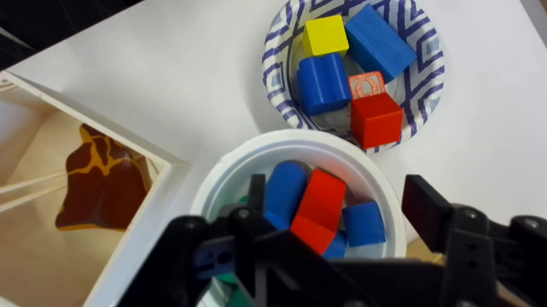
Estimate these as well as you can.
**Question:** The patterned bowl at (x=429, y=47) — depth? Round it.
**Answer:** Roughly 26 cm

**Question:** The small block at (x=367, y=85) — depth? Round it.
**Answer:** Roughly 26 cm

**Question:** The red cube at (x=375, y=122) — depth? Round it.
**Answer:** Roughly 23 cm

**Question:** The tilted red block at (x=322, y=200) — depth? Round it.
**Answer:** Roughly 22 cm

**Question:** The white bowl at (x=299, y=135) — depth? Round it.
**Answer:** Roughly 22 cm

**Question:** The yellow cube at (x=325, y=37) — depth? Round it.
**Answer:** Roughly 25 cm

